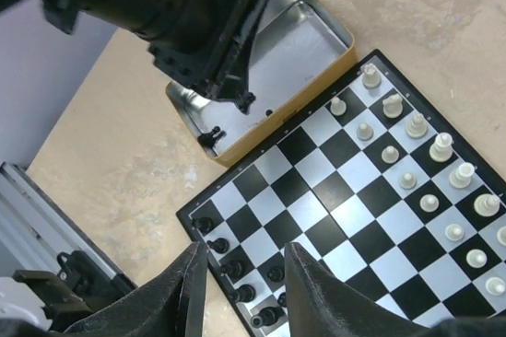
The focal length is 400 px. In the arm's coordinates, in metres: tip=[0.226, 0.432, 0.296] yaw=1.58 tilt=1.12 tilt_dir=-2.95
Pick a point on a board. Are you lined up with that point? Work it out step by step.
Board: at (311, 192)
Going straight down, the gripper lands at: (345, 272)
Gap right in the picture ≈ -0.029 m
Gap up in the picture ≈ 0.080 m
Picture right, in the arm's axes = (cos(yaw), sin(yaw)) = (cos(1.58), sin(1.58)) = (-0.009, 1.000)
Picture up, in the arm's axes = (-sin(yaw), cos(yaw)) = (-1.000, -0.009)
Move = gap right * picture right + gap up * picture up = -0.029 * (-0.009, 1.000) + 0.080 * (-1.000, -0.009) = (-0.080, -0.030) m
Target = tip + move = (0.226, 0.432) + (-0.080, -0.030) = (0.146, 0.402) m
Distance to move = sqrt((-0.080)^2 + (-0.030)^2) = 0.085 m
Lined up (within 0.02 m)? 0.085 >= 0.02, so no
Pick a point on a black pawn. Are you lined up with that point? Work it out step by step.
Black pawn: at (217, 244)
Going straight down, the gripper lands at: (345, 272)
Gap right in the picture ≈ -0.132 m
Gap up in the picture ≈ 0.030 m
Picture right, in the arm's axes = (cos(yaw), sin(yaw)) = (cos(1.58), sin(1.58)) = (-0.009, 1.000)
Picture up, in the arm's axes = (-sin(yaw), cos(yaw)) = (-1.000, -0.009)
Move = gap right * picture right + gap up * picture up = -0.132 * (-0.009, 1.000) + 0.030 * (-1.000, -0.009) = (-0.029, -0.132) m
Target = tip + move = (0.226, 0.432) + (-0.029, -0.132) = (0.197, 0.300) m
Distance to move = sqrt((-0.029)^2 + (-0.132)^2) = 0.135 m
Lined up (within 0.02 m)? 0.135 >= 0.02, so no
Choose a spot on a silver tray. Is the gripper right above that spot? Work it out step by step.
Silver tray: at (302, 40)
Going straight down, the gripper lands at: (345, 272)
Gap right in the picture ≈ -0.035 m
Gap up in the picture ≈ 0.259 m
Picture right, in the arm's axes = (cos(yaw), sin(yaw)) = (cos(1.58), sin(1.58)) = (-0.009, 1.000)
Picture up, in the arm's axes = (-sin(yaw), cos(yaw)) = (-1.000, -0.009)
Move = gap right * picture right + gap up * picture up = -0.035 * (-0.009, 1.000) + 0.259 * (-1.000, -0.009) = (-0.259, -0.037) m
Target = tip + move = (0.226, 0.432) + (-0.259, -0.037) = (-0.033, 0.395) m
Distance to move = sqrt((-0.259)^2 + (-0.037)^2) = 0.262 m
Lined up (within 0.02 m)? 0.262 >= 0.02, so no
